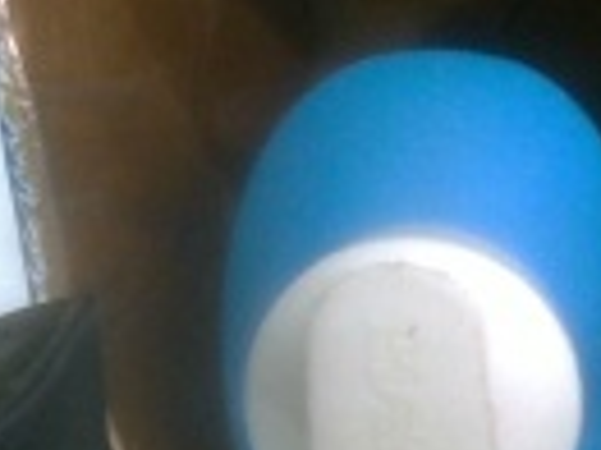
What depth does the camera see the corrugated cardboard box near (x=121, y=84) at?
Around 148 mm.
Estimate the distance that separates the spot at (x=465, y=300) and the corrugated cardboard box near (x=121, y=84).
About 68 mm, straight-line.
Give the range difference of the spot at (x=594, y=103) relative to the spot at (x=194, y=48).
Around 90 mm deeper.
How far does the spot at (x=144, y=236) lie from the point of view of this shot?
Around 152 mm.
Which is farther out, the spot at (x=341, y=48) or the spot at (x=465, y=300)?
My answer is the spot at (x=341, y=48).
